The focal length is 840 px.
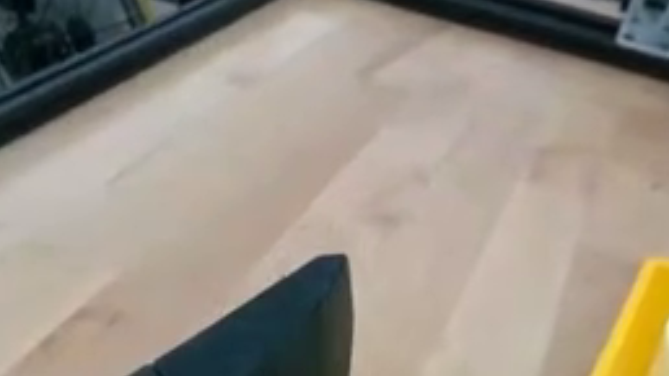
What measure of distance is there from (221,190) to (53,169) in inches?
3.36

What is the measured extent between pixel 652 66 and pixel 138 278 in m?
0.465

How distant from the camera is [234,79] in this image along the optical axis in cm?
58.1

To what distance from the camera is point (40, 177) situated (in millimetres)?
458

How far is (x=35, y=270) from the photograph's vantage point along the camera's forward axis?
1.302 ft

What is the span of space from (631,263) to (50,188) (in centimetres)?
30.4

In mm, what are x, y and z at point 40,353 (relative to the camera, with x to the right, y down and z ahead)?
(-112, 64, 355)

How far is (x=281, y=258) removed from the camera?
0.420 metres

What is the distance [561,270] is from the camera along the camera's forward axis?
43.1 centimetres

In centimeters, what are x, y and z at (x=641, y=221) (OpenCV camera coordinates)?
(18.2, 2.0, 47.8)

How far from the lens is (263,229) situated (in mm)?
440

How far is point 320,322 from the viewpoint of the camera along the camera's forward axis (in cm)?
9.2

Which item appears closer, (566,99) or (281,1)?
(566,99)

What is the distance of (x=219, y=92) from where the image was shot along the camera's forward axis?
560 millimetres

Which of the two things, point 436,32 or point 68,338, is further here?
point 436,32

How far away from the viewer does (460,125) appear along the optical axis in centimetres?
55.8

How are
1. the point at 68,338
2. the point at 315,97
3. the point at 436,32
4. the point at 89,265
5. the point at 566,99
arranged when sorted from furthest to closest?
the point at 436,32 > the point at 566,99 > the point at 315,97 > the point at 89,265 > the point at 68,338

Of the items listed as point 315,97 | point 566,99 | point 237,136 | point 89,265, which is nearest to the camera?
point 89,265

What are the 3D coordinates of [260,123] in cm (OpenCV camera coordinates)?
(-4.3, -4.1, 53.2)

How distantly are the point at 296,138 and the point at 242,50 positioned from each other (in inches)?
5.07

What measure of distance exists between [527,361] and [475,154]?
185 mm

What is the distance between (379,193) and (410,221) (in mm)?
31
